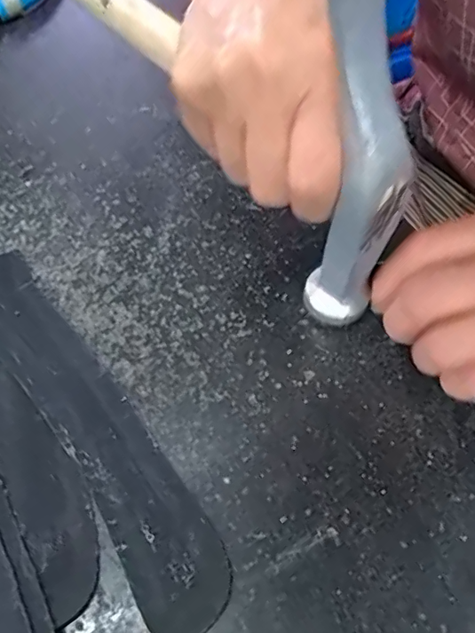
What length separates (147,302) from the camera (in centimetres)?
24.6

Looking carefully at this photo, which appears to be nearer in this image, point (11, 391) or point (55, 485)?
point (55, 485)

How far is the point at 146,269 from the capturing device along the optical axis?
25.7 cm

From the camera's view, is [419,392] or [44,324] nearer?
[419,392]

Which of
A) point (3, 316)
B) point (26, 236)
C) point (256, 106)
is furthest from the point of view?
point (26, 236)

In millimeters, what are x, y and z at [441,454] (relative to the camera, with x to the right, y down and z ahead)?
(83, 57, 200)

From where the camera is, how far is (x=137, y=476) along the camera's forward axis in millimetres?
200

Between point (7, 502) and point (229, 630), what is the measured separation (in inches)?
3.88

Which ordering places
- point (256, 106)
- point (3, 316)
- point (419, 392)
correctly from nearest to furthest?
point (256, 106) → point (419, 392) → point (3, 316)

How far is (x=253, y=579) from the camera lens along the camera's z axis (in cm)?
17.9

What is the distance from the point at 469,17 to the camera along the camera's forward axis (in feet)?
0.775

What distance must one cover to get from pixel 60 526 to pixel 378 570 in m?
0.122

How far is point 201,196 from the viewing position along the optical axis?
281mm

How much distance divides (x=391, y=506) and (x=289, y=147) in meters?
0.139

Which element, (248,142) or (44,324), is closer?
(248,142)

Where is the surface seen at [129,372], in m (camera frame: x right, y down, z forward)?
(-0.049, 0.026, 0.227)

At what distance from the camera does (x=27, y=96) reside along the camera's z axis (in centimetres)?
32.3

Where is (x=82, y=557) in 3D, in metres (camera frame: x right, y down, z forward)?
(-0.059, 0.091, 0.184)

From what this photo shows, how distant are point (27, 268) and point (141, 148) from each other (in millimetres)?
98

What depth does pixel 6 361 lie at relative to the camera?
227mm

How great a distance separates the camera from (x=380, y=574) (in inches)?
7.00

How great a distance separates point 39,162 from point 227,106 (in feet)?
0.506

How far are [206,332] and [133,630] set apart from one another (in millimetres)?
125
